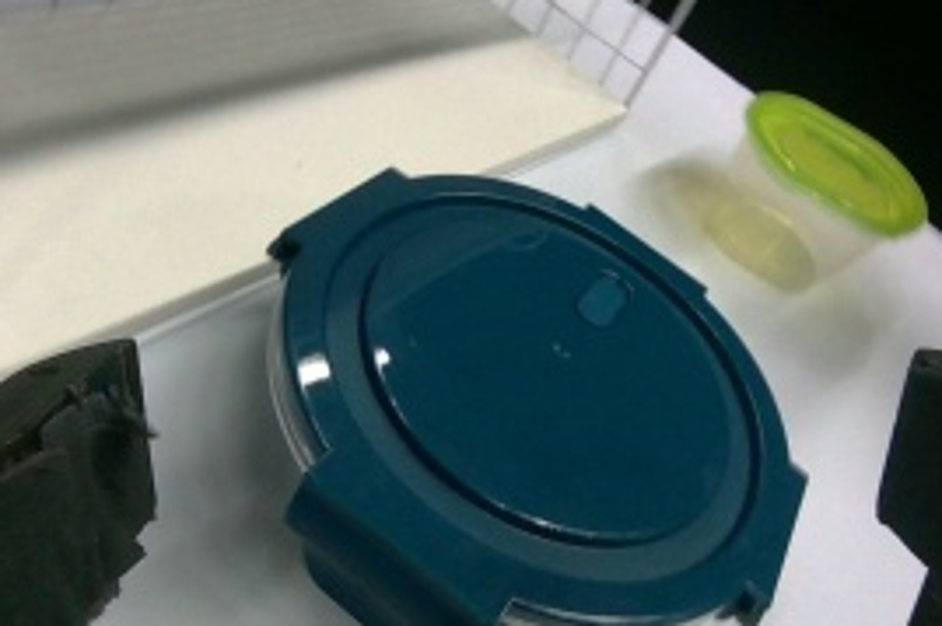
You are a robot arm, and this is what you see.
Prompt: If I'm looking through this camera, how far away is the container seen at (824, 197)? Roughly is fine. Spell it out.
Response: Thirty-five centimetres

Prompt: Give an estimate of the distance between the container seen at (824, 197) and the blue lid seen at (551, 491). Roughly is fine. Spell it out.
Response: Twenty-five centimetres

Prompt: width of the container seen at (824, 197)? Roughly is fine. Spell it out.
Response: Eight centimetres

